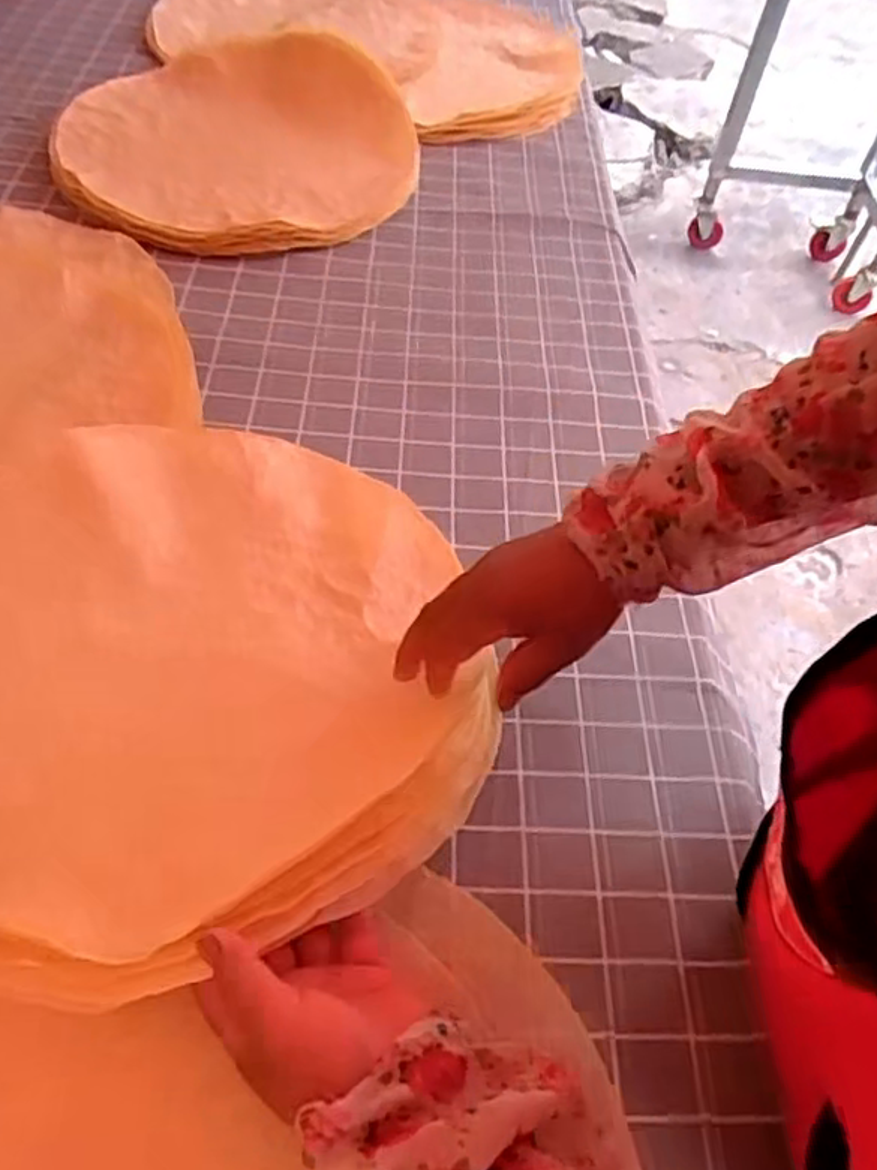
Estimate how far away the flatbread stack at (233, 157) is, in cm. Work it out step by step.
Endpoints: (50, 173), (414, 127)
Physical span ~ 37.0 cm
Apparent span = sqrt((414 - 50)**2 + (173 - 127)**2) = 367 px
Focal length ~ 870 px
Depth = focal length * physical span / apparent span = 870 * 37.0 / 367 = 87.7 cm
